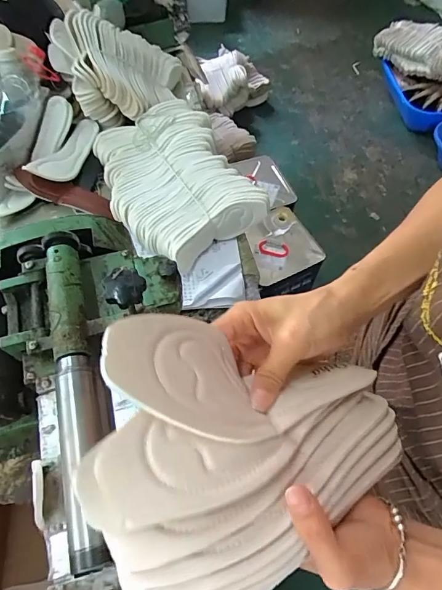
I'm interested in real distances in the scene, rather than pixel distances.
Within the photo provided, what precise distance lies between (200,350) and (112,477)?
90mm

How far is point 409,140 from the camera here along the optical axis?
1.950 meters

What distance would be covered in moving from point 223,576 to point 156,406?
0.327 ft

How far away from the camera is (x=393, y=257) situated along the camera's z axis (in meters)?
0.323

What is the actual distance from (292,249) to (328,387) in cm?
94.6

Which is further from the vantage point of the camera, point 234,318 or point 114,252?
point 114,252

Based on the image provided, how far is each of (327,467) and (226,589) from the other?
95 millimetres

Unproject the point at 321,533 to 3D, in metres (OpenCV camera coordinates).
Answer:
(0.056, 0.133, 0.226)

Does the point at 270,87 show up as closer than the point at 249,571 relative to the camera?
No

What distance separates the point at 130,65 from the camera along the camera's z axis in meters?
0.912

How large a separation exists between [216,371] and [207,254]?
51.7 centimetres

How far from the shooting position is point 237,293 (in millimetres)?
700

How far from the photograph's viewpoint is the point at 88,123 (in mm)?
904

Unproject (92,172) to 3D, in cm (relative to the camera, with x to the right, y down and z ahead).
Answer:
(-28.0, -26.8, 88.1)

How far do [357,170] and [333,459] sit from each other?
6.075ft

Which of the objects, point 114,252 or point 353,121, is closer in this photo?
point 114,252

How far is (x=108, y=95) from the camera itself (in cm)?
84.6

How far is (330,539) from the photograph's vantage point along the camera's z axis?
0.743 ft

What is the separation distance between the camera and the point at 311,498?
0.229m

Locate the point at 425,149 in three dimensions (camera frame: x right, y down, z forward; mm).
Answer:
(972, -689, 1917)

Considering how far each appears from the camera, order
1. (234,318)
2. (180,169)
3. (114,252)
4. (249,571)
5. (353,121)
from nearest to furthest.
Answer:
(249,571), (234,318), (114,252), (180,169), (353,121)

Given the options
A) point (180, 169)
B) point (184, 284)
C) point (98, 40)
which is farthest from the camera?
point (98, 40)

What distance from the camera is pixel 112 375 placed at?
220mm
